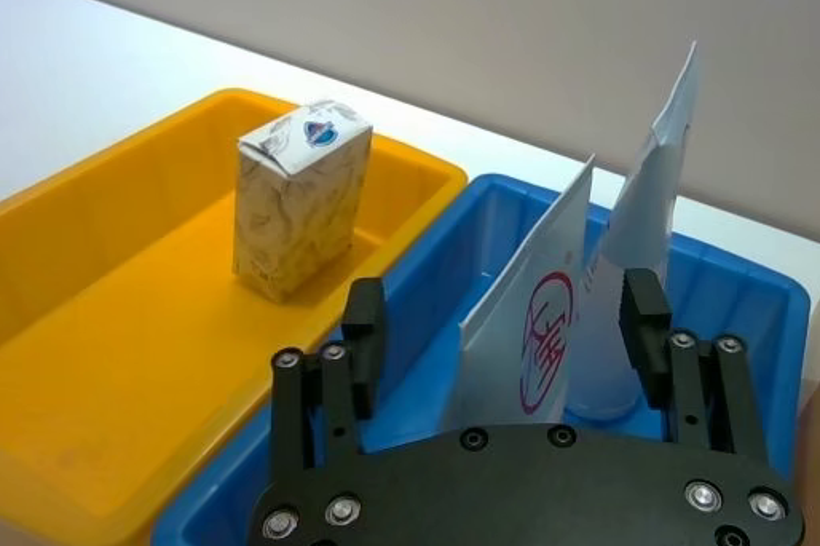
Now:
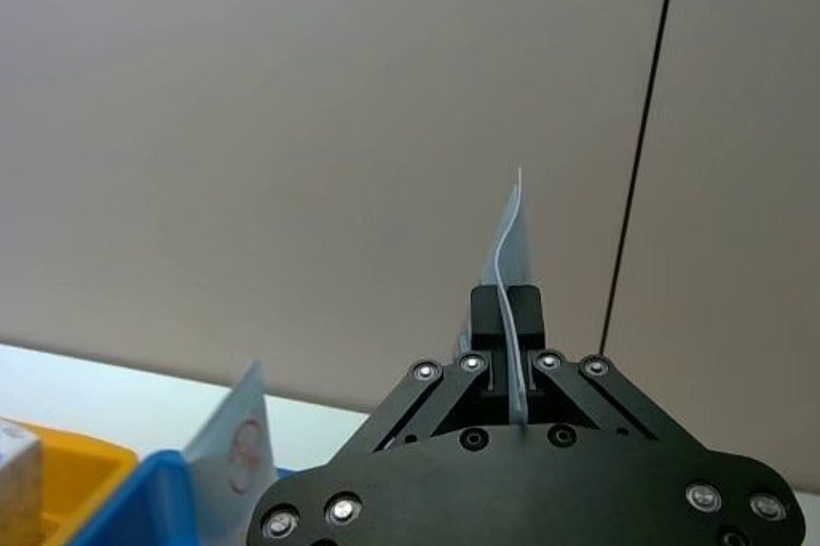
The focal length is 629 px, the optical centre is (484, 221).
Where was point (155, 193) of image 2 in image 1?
out of view
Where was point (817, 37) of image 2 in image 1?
out of view
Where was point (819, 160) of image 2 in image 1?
out of view
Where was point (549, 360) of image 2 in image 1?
on the gripper
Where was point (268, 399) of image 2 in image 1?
[555, 164]
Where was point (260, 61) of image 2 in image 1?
out of view
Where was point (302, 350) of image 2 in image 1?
[613, 106]
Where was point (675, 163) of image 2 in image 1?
out of view
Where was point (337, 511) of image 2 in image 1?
on the gripper
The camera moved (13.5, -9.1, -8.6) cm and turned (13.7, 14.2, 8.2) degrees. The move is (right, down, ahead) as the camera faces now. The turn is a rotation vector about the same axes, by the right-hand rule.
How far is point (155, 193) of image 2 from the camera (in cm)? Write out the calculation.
In image 1: out of view, so can't triangulate
Estimated depth ≈ 51.8 cm
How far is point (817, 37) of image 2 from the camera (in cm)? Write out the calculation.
In image 1: out of view, so can't triangulate
Estimated depth ≈ 41.4 cm
